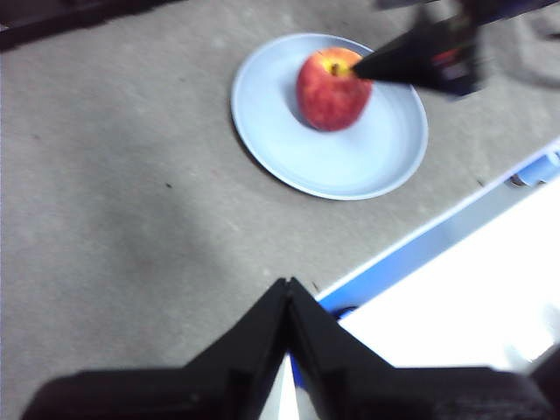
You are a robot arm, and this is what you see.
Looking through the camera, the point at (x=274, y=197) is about 37.2 centimetres away.
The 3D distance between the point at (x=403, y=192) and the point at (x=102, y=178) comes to 28.3 centimetres.
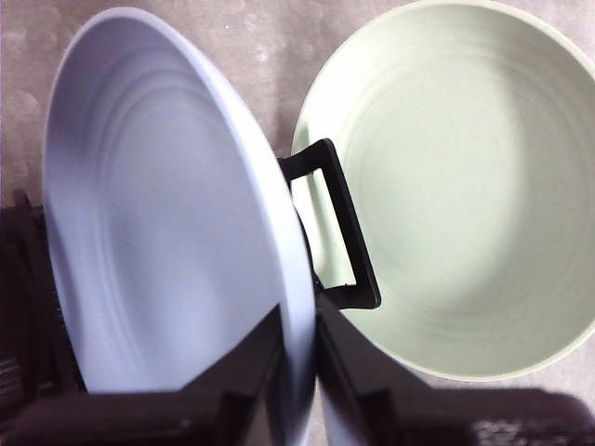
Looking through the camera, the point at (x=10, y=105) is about 25.3 centimetres away.
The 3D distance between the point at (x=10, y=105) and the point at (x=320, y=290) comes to 22.1 centimetres.
